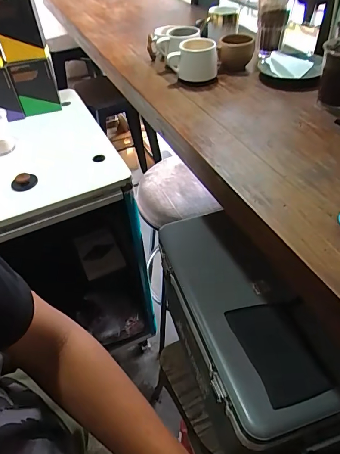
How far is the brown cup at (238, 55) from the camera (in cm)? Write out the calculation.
Opposite edges: (236, 33), (236, 72)
True size ≈ 9.2 cm
Apparent size = 72 - 33 = 39 px
Focal length ≈ 340 px
Depth = focal length × true size / apparent size = 340 × 9.2 / 39 = 80.2 cm
